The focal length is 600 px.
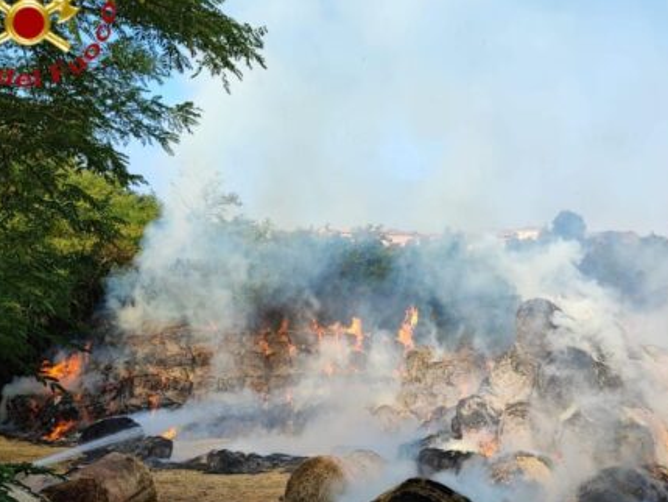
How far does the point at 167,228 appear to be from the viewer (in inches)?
945

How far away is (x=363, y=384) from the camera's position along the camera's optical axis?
2225 centimetres

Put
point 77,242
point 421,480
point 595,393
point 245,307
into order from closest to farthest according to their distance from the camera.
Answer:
1. point 421,480
2. point 595,393
3. point 77,242
4. point 245,307

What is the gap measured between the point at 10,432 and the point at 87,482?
1180cm

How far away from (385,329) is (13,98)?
20.6 metres

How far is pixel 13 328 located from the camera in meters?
3.58

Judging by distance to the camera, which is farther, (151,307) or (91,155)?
(151,307)

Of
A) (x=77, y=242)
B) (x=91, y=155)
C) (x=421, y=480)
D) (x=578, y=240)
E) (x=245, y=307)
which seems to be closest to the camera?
(x=91, y=155)

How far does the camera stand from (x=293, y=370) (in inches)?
905

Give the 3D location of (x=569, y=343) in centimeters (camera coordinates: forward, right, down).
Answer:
(1293, 518, 205)

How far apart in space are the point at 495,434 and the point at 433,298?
12.3 metres

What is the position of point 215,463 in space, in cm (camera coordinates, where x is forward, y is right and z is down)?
(1290, -245, 446)

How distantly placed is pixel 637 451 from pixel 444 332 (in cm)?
1420

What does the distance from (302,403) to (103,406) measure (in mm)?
6183

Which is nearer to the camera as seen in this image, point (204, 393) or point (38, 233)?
point (38, 233)

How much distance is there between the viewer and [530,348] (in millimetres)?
13811

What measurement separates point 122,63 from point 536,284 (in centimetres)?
2048

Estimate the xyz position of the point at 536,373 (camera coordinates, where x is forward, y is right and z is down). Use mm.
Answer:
(13201, 4537, 2740)

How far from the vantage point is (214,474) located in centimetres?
1227

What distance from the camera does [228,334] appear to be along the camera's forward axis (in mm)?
22443

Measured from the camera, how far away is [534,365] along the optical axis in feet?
44.3

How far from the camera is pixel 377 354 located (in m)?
23.6

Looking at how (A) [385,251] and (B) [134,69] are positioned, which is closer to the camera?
(B) [134,69]
